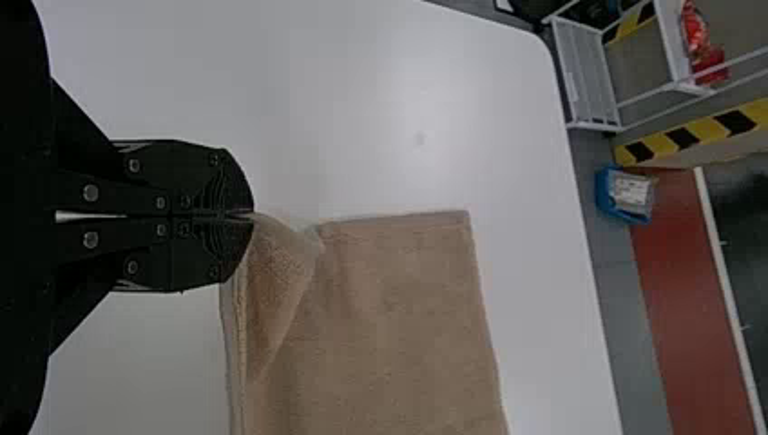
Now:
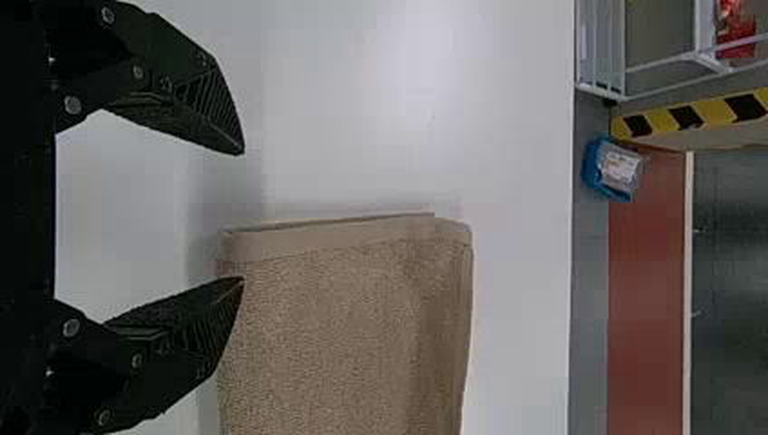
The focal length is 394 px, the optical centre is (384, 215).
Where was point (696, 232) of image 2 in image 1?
[724, 244]
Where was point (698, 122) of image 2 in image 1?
[695, 141]
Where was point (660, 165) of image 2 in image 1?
[670, 185]
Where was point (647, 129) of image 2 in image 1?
[649, 153]
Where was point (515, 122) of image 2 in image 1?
[531, 174]
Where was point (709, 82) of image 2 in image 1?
[695, 105]
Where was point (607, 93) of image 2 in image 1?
[604, 126]
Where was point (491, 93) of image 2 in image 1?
[511, 157]
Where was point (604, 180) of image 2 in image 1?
[618, 206]
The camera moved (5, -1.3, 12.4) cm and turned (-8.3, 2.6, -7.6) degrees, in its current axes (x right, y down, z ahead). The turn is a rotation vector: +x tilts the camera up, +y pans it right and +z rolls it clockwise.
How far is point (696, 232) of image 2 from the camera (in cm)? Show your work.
In image 1: (724, 244)
Lens distortion: small
Corrected for the turn = (724, 244) rotated by (8.3, -2.6, 7.6) degrees = (689, 229)
Disparity in x = 689 − 696 = -7 px, too small to triangulate
Estimated depth ≈ 245.1 cm
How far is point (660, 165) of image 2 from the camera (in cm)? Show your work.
In image 1: (670, 185)
Lens distortion: small
Corrected for the turn = (670, 185) rotated by (8.3, -2.6, 7.6) degrees = (653, 165)
Disparity in x = 653 − 660 = -7 px, too small to triangulate
Estimated depth ≈ 219.0 cm
